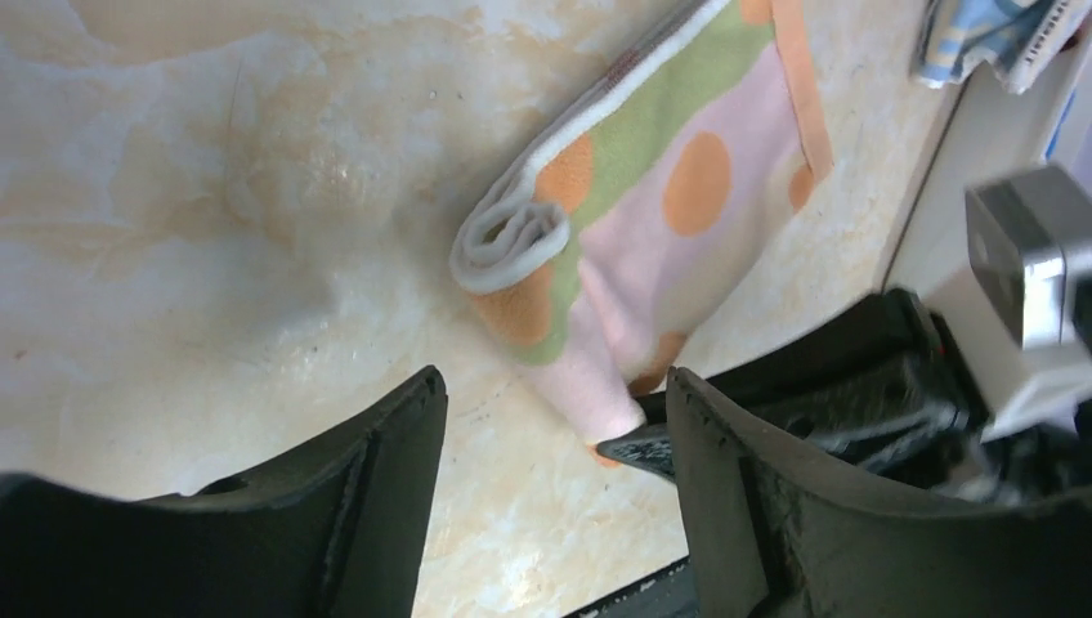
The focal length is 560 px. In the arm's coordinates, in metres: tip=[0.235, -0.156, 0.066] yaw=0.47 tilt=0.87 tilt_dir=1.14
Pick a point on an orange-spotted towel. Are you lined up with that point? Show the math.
Orange-spotted towel: pixel (670, 206)
Going straight down, the gripper lands at: (441, 320)
Gap right in the image ≈ 0.111 m
Gap up in the image ≈ 0.026 m
Image right, in the arm's axes = (cos(yaw), sin(yaw)) = (cos(0.47), sin(0.47)) = (0.892, 0.453)
Image up, in the arm's axes = (-sin(yaw), cos(yaw)) = (-0.453, 0.892)
Move = gap right × image right + gap up × image up = 0.111 × (0.892, 0.453) + 0.026 × (-0.453, 0.892) = (0.087, 0.073) m
New position = tip + move = (0.235, -0.156) + (0.087, 0.073) = (0.322, -0.083) m
Distance to move = √(0.087² + 0.073²) = 0.114 m
Lined up (within 0.02 m)? 0.114 ≥ 0.02, so no
